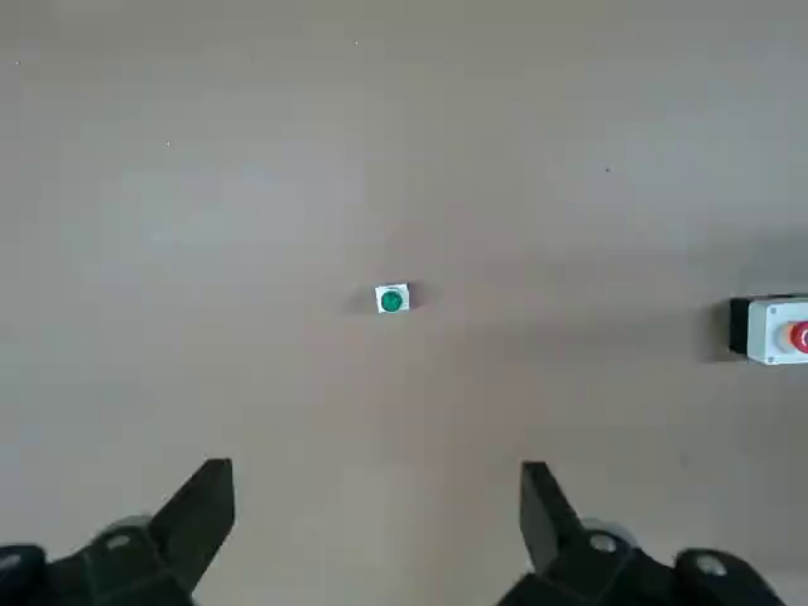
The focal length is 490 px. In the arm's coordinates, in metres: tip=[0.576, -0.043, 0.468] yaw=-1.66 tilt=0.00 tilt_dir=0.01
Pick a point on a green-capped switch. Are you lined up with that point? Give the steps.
Green-capped switch: at (392, 296)
Spot straight below the gripper: (405, 308)
Error right in the image ~ -0.014 m
Error up in the image ~ 0.016 m
Image right, in the arm's axes = (cos(yaw), sin(yaw)) = (cos(-1.66), sin(-1.66)) = (-0.089, -0.996)
Image up, in the arm's axes = (-sin(yaw), cos(yaw)) = (0.996, -0.089)
Move = error right * image right + error up * image up = -0.014 * (-0.089, -0.996) + 0.016 * (0.996, -0.089) = (0.017, 0.013) m
New position = tip + move = (0.576, -0.043) + (0.017, 0.013) = (0.593, -0.030) m
Distance to move = sqrt(0.017**2 + 0.013**2) = 0.021 m
Lined up (within 0.02 m)? 0.021 >= 0.02, so no
